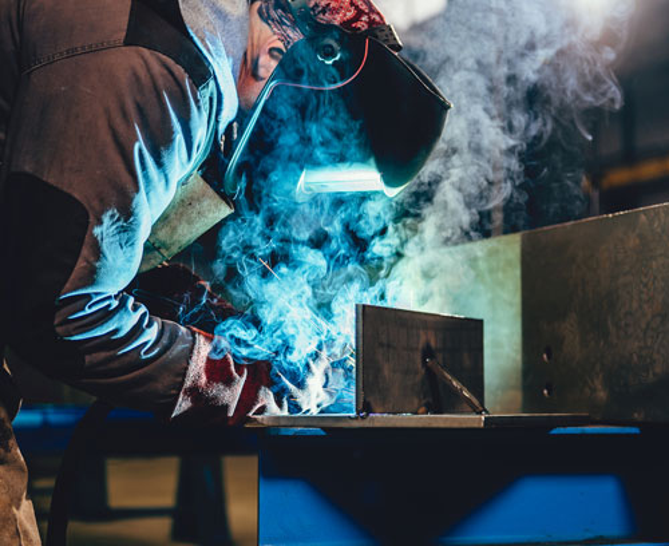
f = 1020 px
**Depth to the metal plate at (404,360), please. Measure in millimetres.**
1333 mm

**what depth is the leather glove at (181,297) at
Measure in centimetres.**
144.6 cm

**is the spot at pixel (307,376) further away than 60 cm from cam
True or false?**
true

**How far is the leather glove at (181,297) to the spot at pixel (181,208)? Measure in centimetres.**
16.3 cm

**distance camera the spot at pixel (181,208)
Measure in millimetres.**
1337 mm

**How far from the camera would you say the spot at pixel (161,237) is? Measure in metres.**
1.372 m

